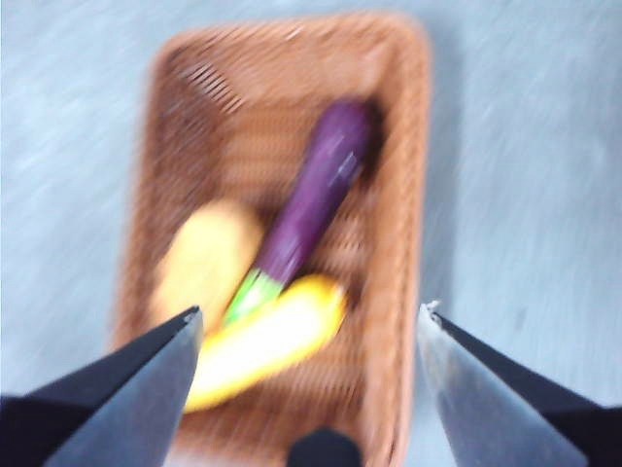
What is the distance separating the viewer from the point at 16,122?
42.6 cm

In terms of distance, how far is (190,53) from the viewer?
0.309m

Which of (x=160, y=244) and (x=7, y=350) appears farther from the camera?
(x=7, y=350)

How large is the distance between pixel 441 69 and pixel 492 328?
0.614 ft

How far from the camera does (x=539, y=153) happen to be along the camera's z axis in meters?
0.295

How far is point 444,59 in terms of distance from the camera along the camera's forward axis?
32.4 centimetres

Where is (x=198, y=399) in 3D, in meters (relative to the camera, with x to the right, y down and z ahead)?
(-0.079, 0.110, 0.290)

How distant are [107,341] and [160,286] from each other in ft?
0.390

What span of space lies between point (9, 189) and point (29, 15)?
0.609 feet

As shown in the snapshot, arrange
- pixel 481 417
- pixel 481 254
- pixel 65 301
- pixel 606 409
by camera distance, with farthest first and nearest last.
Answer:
pixel 65 301
pixel 481 254
pixel 481 417
pixel 606 409

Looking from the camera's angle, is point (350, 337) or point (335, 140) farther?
point (350, 337)

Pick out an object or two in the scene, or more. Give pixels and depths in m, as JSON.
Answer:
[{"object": "purple eggplant", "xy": [321, 190], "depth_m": 0.271}, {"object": "yellow corn cob", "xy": [262, 341], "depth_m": 0.272}]

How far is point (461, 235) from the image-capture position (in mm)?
301

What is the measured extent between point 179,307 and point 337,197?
121mm

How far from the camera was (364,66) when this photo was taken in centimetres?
29.6

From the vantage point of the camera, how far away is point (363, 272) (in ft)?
1.007

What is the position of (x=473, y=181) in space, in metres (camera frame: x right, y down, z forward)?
(0.107, -0.035, 0.304)

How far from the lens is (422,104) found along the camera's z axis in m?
0.258
